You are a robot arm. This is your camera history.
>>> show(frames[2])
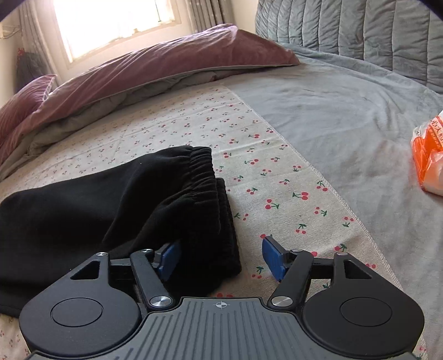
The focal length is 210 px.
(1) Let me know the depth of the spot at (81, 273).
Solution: 0.068 meters, roughly.
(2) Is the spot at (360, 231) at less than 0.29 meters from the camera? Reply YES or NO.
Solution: YES
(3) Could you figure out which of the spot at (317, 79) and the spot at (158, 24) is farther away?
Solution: It's the spot at (158, 24).
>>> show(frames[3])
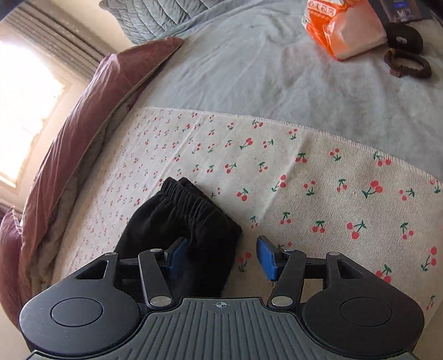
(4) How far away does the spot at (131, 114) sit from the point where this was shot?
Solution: That's 0.616 meters.
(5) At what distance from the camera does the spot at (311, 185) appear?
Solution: Somewhere near 0.177 meters.
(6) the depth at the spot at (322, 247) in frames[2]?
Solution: About 0.166 meters from the camera.
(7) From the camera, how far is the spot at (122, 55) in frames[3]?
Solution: It's roughly 0.658 meters from the lens.
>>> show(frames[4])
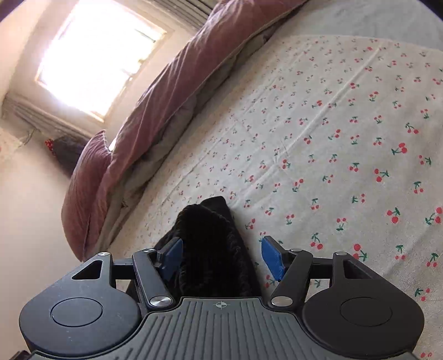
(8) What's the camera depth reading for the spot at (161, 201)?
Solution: Maybe 0.553 meters.
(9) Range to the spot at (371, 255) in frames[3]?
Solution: Around 0.122 meters.
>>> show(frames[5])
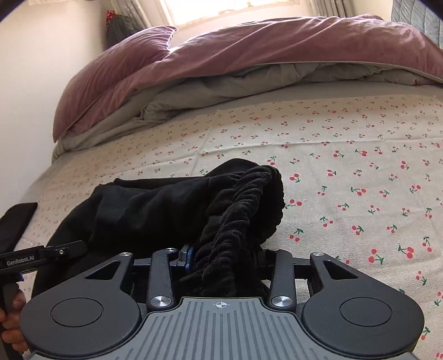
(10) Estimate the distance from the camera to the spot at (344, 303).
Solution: It's about 0.050 meters away.
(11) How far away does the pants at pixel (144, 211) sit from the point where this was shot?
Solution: 0.152 meters.
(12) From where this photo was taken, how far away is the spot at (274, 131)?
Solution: Close to 0.329 meters.
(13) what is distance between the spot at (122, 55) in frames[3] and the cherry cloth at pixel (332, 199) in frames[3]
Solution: Close to 0.918 meters.
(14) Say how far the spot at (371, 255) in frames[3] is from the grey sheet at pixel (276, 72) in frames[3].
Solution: Close to 0.277 meters.
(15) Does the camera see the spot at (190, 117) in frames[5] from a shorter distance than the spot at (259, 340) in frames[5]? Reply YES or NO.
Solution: NO
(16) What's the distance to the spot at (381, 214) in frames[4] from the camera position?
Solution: It's about 0.143 meters away.
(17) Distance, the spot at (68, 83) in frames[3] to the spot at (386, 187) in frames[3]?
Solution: Close to 2.801 meters.
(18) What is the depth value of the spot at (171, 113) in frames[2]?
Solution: Roughly 0.485 meters.
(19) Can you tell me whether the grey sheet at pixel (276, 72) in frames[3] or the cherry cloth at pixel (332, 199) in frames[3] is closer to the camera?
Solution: It's the cherry cloth.
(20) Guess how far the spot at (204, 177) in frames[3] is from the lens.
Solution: Close to 0.265 meters.
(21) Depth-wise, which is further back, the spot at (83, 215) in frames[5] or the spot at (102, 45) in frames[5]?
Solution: The spot at (102, 45) in frames[5] is further away.
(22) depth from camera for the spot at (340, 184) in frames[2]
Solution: Around 0.216 meters.
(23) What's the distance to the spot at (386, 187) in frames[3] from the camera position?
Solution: Approximately 0.133 meters.
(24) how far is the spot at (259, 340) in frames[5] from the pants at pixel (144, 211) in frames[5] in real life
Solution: Roughly 0.132 meters in a straight line.
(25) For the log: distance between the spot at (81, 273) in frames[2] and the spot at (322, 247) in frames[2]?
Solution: About 0.180 meters, straight-line.
